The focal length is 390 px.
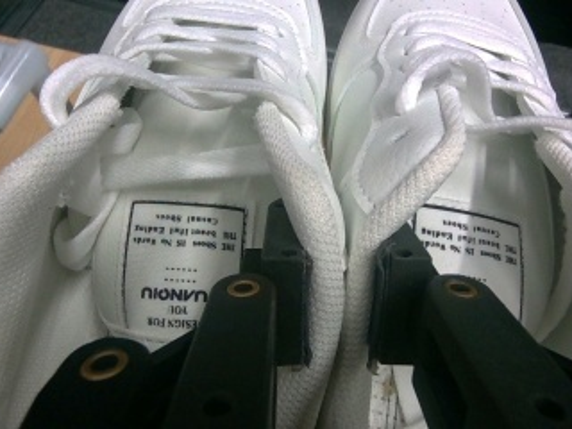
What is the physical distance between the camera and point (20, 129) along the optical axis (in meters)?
0.36

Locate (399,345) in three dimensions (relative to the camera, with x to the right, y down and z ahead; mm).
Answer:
(24, 28, 83)

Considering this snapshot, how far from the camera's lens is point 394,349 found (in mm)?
83

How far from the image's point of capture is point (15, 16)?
1227 mm

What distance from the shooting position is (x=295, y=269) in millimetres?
80

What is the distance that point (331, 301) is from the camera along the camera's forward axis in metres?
0.08

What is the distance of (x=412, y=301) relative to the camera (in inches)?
3.20

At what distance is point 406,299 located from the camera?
3.19 inches

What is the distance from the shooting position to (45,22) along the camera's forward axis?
1240 millimetres

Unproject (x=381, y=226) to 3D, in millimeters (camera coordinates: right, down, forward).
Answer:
(22, 3, 87)

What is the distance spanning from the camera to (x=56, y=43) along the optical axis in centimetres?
121.8

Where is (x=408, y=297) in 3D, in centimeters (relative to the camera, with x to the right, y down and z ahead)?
(2.6, 1.7, 8.1)
